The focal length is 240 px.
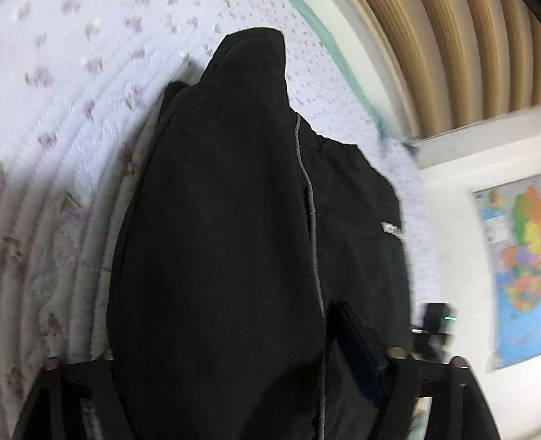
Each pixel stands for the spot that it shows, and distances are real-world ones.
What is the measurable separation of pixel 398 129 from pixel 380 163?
0.319 m

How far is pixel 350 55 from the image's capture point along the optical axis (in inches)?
25.66

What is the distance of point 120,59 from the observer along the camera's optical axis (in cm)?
10.5

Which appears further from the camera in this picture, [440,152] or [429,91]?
[440,152]

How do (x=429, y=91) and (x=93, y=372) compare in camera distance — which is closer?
(x=93, y=372)

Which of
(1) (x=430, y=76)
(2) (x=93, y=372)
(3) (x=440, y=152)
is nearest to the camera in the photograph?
(2) (x=93, y=372)

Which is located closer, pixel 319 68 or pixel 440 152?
pixel 319 68

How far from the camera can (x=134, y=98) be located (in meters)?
0.117

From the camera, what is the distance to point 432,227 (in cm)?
83.5

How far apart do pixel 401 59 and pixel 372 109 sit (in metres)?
0.270

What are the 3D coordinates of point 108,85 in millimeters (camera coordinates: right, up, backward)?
(-94, 83, -100)

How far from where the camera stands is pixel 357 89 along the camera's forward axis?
0.735 meters

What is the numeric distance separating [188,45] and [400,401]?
26.1cm

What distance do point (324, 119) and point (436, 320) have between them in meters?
0.447

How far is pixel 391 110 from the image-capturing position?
0.850 meters

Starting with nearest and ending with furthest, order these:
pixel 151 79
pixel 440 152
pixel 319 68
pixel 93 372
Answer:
pixel 93 372 → pixel 151 79 → pixel 319 68 → pixel 440 152

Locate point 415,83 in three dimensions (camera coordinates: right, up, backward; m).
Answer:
(0.556, 0.531, -0.673)

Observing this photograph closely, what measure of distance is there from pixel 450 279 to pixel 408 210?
0.478m

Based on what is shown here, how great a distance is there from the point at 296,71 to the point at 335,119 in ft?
0.531

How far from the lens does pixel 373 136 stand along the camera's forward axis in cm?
79.0

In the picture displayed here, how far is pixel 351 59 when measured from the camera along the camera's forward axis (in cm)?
66.6

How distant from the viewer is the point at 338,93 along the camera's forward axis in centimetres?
59.4

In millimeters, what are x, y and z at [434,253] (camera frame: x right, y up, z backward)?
(650, -116, -772)
